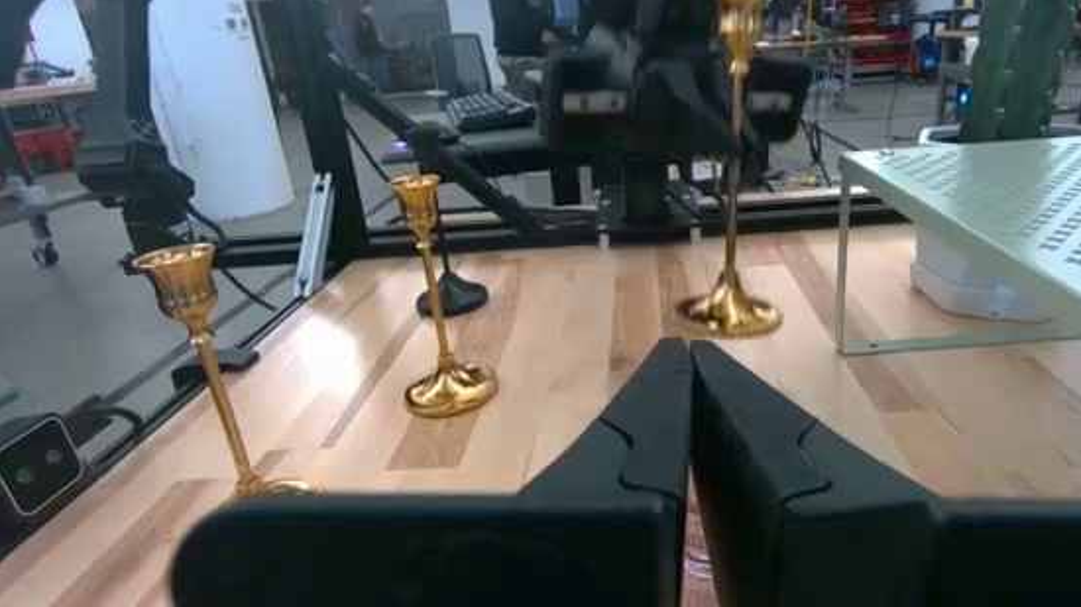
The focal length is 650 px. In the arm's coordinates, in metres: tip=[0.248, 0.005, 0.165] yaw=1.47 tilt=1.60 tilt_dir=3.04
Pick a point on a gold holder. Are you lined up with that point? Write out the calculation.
Gold holder: pixel (455, 389)
Where the gripper would land, going straight down: below the picture
Gap right in the picture ≈ -0.146 m
Gap up in the picture ≈ 0.300 m
Picture right, in the arm's axes = (cos(yaw), sin(yaw)) = (cos(1.47), sin(1.47)) = (0.101, 0.995)
Picture up, in the arm's axes = (-sin(yaw), cos(yaw)) = (-0.995, 0.101)
Move = gap right · picture right + gap up · picture up = -0.146 · (0.101, 0.995) + 0.300 · (-0.995, 0.101) = (-0.313, -0.115) m
Goal = tip + move = (0.248, 0.005) + (-0.313, -0.115) = (-0.065, -0.110) m
Distance to move = √((-0.313)² + (-0.115)²) = 0.333 m
Lined up (within 0.02 m)? 0.333 ≥ 0.02, so no
